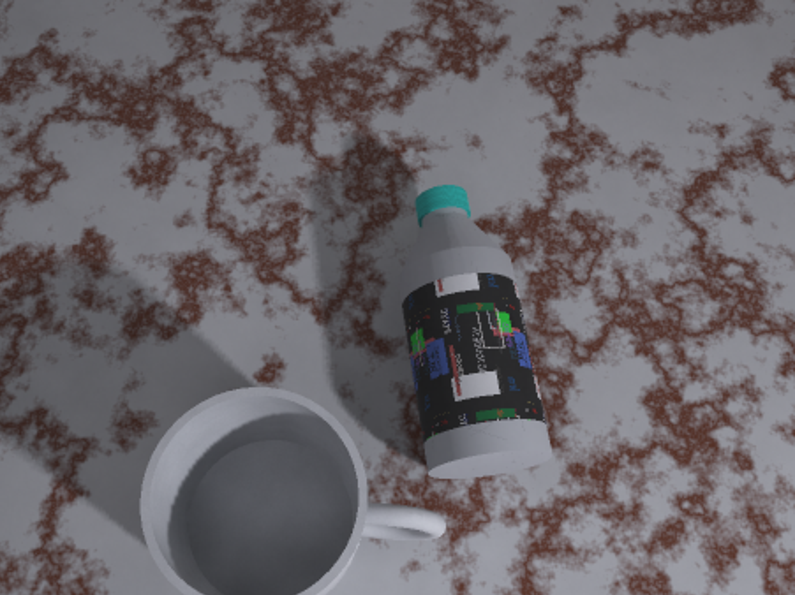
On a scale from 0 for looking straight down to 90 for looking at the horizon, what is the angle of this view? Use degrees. 24°
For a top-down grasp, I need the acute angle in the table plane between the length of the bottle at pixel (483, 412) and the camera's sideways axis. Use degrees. 82°
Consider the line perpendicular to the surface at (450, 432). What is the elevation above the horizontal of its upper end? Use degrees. 47°
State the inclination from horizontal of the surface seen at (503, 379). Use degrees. 15°
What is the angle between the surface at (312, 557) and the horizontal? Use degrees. 0°
